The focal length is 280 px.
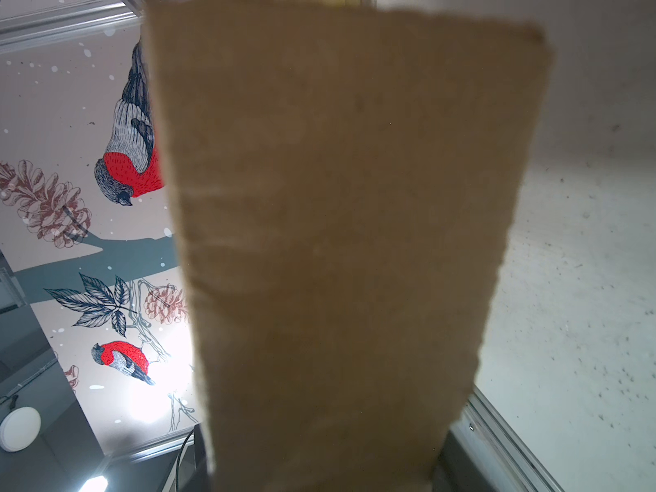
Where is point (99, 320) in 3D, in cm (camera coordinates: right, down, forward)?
(-64.2, 19.7, 80.7)

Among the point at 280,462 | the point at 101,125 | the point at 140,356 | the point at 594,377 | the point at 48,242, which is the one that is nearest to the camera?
the point at 280,462

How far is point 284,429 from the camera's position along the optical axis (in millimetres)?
65

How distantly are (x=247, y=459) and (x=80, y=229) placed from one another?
3.035 feet

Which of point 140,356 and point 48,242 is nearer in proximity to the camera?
point 48,242

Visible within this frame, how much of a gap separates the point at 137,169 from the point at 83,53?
25.1 cm

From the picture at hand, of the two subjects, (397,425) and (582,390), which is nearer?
(397,425)

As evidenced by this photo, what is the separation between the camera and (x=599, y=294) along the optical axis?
0.168 meters

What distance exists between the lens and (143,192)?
729mm

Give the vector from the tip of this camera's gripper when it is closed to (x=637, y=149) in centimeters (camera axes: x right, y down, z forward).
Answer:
(15.0, -9.4, 3.4)

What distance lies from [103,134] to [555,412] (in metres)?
0.954

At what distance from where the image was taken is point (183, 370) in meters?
0.860

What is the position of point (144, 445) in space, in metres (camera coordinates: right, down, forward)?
(-0.587, 0.597, 0.917)

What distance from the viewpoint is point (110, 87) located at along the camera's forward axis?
0.665 m

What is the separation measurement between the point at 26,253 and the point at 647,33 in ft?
3.695

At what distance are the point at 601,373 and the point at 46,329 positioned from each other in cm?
115.8

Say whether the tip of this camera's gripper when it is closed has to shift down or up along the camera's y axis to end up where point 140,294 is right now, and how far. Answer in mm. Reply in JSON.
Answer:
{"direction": "down", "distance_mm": 79}

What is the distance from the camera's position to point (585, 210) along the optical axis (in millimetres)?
163

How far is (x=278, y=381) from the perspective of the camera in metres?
0.062

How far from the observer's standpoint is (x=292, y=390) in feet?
0.206

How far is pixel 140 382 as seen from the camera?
33.95 inches

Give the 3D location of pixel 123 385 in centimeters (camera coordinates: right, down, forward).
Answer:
(-61.5, 39.1, 86.1)

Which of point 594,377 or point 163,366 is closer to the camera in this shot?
point 594,377

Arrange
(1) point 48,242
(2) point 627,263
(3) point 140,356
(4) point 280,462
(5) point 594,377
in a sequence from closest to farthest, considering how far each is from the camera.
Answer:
(4) point 280,462 < (2) point 627,263 < (5) point 594,377 < (1) point 48,242 < (3) point 140,356

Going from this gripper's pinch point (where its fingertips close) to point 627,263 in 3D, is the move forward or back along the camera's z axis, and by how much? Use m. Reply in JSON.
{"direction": "forward", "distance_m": 0.052}

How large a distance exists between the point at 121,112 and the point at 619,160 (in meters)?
0.884

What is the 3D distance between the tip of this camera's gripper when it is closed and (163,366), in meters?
0.951
